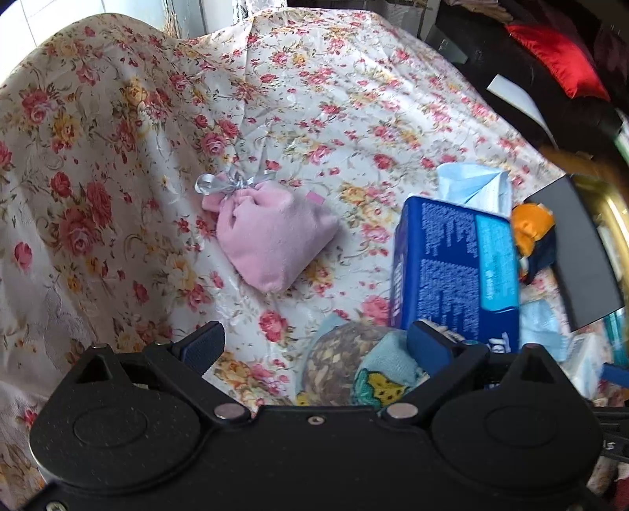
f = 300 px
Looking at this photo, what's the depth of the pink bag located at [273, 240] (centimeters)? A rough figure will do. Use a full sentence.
The distance from the camera to the pink bag located at [273, 240] is 20 centimeters.

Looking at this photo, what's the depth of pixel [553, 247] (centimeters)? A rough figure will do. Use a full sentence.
The distance from the camera to pixel [553, 247] is 22 centimeters.

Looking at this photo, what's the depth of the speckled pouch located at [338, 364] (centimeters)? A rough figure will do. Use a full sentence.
The distance from the camera to the speckled pouch located at [338, 364] is 15 centimeters.

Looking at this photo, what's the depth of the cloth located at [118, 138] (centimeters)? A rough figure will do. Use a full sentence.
The distance from the camera to the cloth located at [118, 138] is 17 centimeters.

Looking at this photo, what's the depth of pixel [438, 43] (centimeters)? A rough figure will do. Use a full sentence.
The distance from the camera to pixel [438, 43] is 77 centimeters.

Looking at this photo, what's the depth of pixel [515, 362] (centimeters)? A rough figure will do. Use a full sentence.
The distance from the camera to pixel [515, 362] is 7 centimeters.

